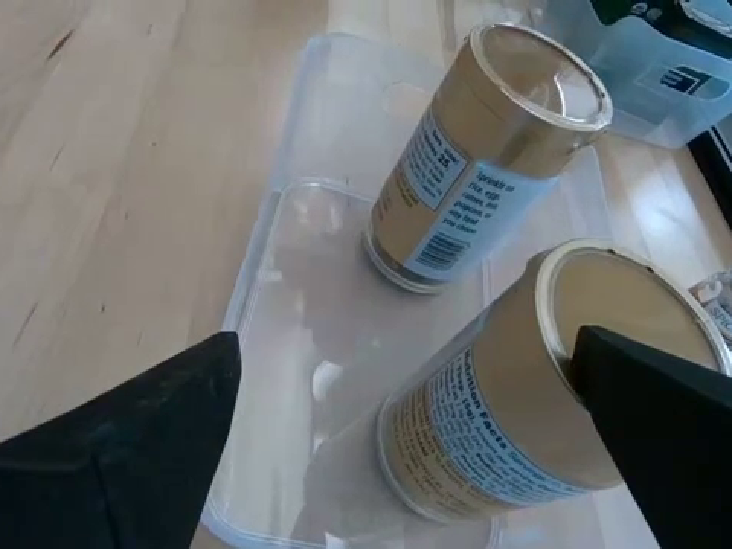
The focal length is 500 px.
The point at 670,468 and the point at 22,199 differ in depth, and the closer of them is the point at 670,468.
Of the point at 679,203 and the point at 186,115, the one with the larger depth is the point at 679,203.
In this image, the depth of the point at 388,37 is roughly 0.373 meters.
